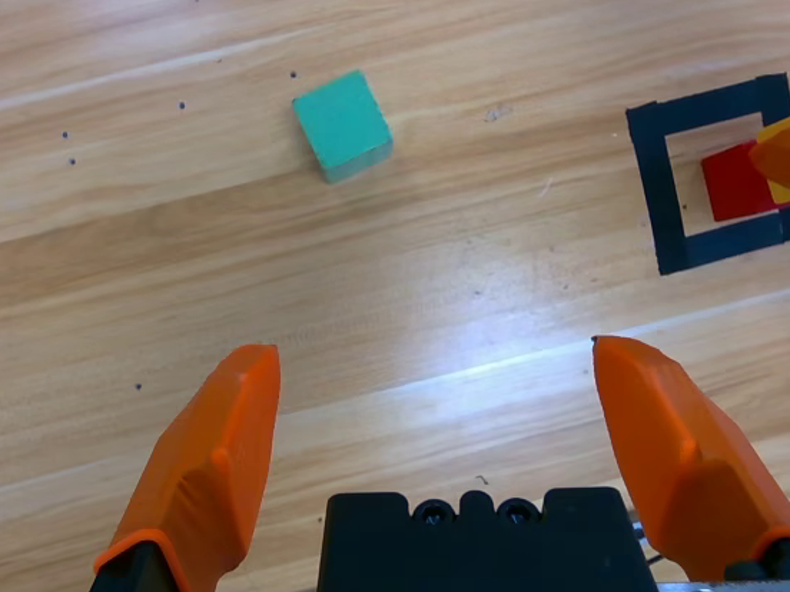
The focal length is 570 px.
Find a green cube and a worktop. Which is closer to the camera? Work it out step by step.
Green cube: at (342, 123), depth ~ 29.0 cm
Worktop: at (420, 312), depth ~ 34.1 cm
Compare the depths: 29.0 < 34.1
Closer: green cube
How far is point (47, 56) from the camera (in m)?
0.319
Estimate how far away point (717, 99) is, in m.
0.339
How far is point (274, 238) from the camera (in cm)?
33.3
